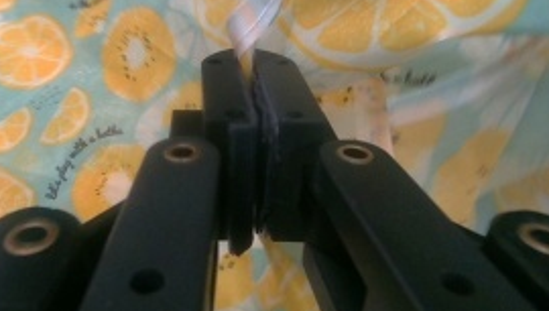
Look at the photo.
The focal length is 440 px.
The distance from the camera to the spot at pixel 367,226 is 6.6 cm.
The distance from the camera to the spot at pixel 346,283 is 8.0 cm.
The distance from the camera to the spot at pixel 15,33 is 22.5 cm.
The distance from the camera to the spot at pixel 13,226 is 6.1 cm.
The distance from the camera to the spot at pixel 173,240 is 6.0 cm.
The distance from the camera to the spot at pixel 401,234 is 6.5 cm.
